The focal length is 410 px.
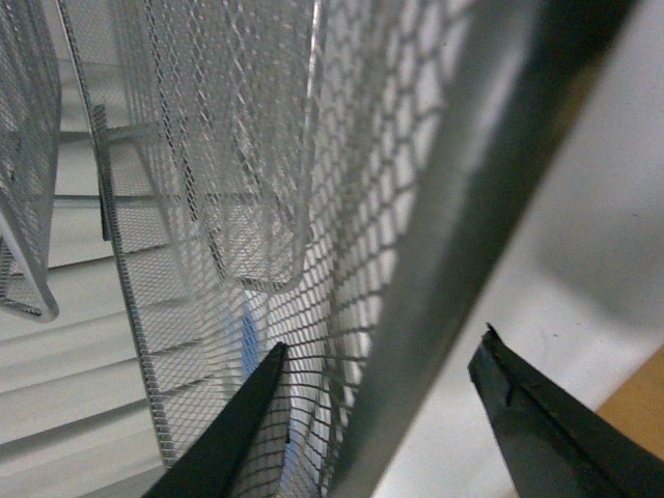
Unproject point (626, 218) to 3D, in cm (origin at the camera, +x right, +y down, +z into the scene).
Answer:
(7.4, -0.9, 10.3)

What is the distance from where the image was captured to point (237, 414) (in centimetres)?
7.4

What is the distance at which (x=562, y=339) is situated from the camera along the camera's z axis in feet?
0.41

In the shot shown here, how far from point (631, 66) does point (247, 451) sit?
0.12 m

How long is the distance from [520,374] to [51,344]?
68.2cm

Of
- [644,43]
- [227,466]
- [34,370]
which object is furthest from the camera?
[34,370]

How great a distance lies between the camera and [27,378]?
0.61 metres

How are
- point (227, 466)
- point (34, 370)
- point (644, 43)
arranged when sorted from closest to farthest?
point (227, 466) → point (644, 43) → point (34, 370)

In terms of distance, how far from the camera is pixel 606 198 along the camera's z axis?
10.7 centimetres

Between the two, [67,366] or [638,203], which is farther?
[67,366]

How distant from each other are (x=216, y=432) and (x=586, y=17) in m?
0.13

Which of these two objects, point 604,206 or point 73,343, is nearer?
point 604,206

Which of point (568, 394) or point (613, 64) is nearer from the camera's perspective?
point (568, 394)

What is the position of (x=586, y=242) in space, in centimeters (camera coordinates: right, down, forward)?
(7.0, -0.3, 11.3)

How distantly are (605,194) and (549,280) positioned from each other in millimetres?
31

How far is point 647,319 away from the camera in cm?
10.5

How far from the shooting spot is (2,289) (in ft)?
0.67

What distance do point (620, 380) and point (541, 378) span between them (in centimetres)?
5.3

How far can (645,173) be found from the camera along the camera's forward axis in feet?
0.32

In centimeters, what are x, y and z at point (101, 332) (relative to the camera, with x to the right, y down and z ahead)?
(-35.4, 12.0, 62.7)

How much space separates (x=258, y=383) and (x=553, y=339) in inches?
3.79

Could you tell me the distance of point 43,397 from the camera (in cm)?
65.2

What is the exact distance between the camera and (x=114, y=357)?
679 mm
